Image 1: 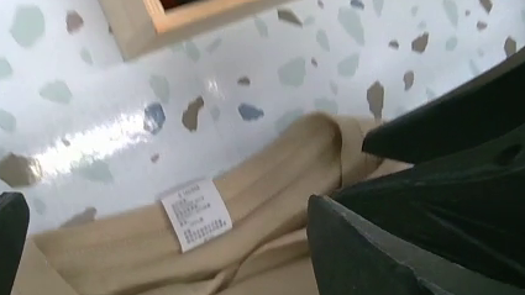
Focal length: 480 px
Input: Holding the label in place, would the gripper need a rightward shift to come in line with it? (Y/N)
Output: Y.
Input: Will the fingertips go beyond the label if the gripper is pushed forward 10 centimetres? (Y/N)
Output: Y.
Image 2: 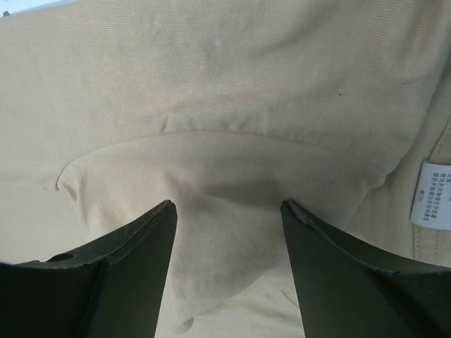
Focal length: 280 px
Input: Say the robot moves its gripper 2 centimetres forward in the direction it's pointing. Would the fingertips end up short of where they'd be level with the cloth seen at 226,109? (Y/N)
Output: Y.
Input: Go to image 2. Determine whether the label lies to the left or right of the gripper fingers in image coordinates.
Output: right
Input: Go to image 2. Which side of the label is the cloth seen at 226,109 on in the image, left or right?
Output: left
